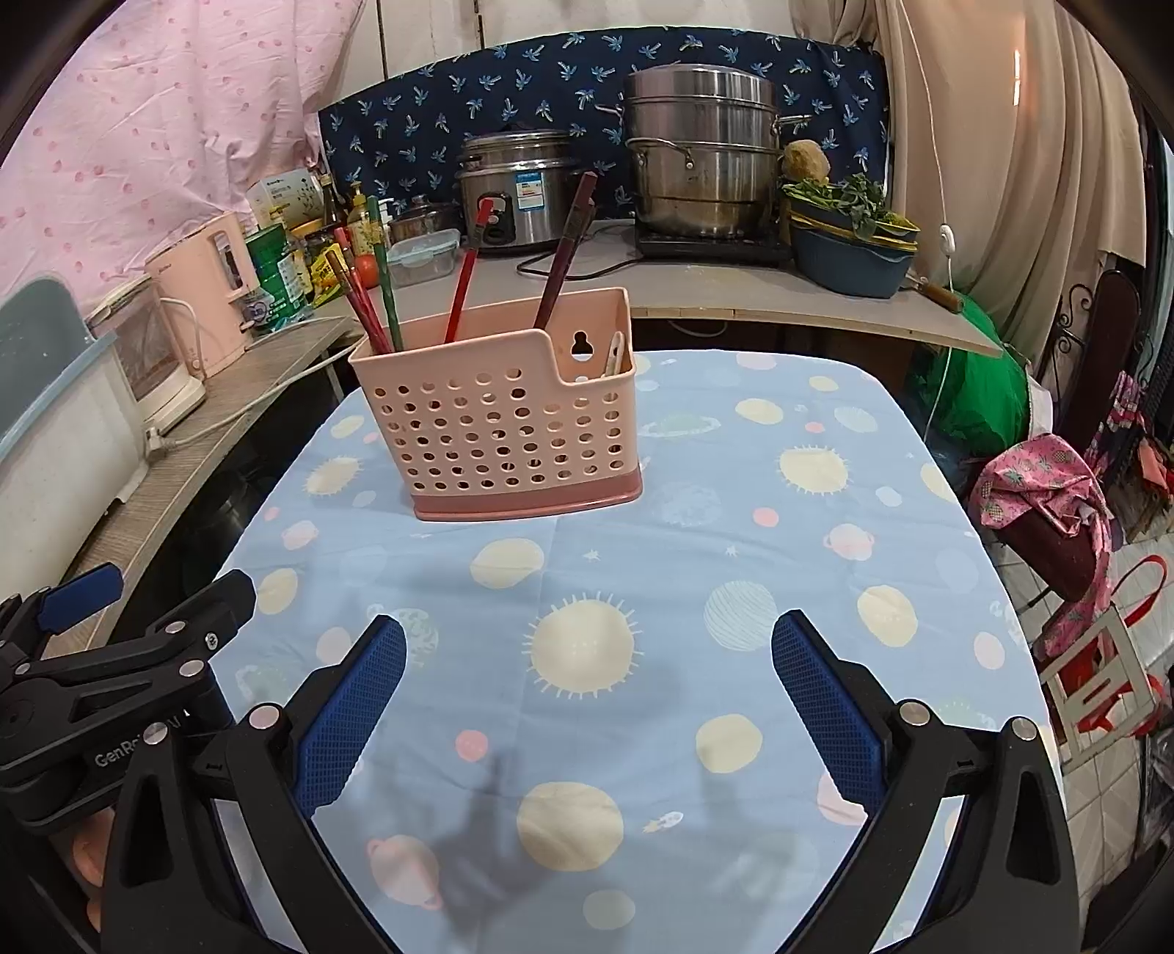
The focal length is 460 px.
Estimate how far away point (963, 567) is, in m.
0.26
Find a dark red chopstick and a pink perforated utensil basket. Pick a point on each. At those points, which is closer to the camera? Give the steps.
Dark red chopstick: pixel (577, 223), depth ≈ 21.4 cm
Pink perforated utensil basket: pixel (503, 422), depth ≈ 28.9 cm
Comparison: 21.4 < 28.9
Closer to the camera: dark red chopstick
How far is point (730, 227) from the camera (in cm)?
65.8
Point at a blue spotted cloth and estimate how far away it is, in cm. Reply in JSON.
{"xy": [588, 766], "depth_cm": 20.7}
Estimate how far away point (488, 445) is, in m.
0.30
